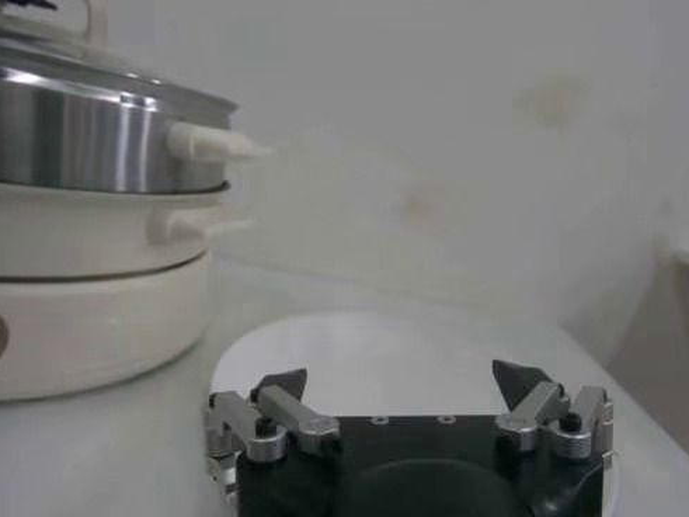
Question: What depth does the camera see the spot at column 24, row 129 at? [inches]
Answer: I'd estimate 10.7 inches.

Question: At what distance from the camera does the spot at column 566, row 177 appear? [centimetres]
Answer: Roughly 67.0 centimetres from the viewpoint.

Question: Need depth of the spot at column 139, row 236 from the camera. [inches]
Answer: Close to 13.1 inches.

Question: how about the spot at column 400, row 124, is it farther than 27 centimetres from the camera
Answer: Yes

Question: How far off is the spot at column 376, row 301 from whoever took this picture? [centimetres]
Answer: Somewhere near 66.0 centimetres.

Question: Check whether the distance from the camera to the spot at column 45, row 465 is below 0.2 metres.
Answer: No

